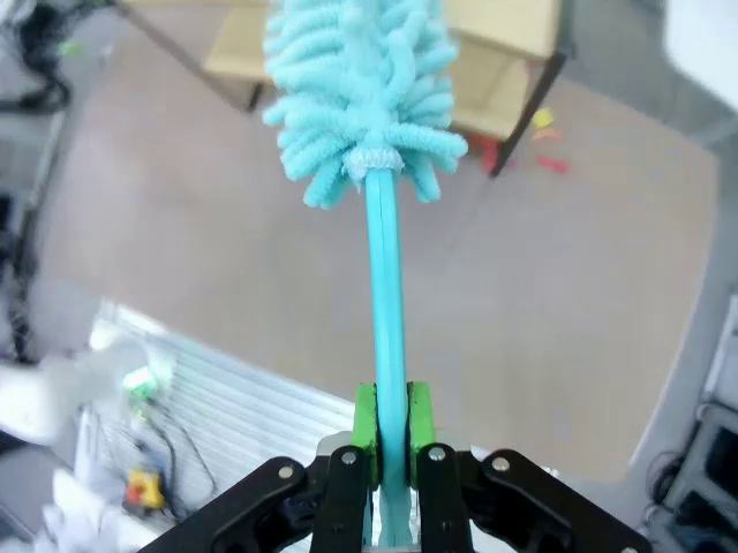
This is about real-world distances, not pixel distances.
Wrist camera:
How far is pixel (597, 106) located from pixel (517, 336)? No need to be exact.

The distance is about 15 in.

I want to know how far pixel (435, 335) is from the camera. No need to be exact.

Roughly 23 in.

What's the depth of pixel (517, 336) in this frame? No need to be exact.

22 in from the camera.

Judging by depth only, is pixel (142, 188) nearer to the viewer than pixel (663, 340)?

No.

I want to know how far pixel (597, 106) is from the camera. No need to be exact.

Its depth is about 21 in.

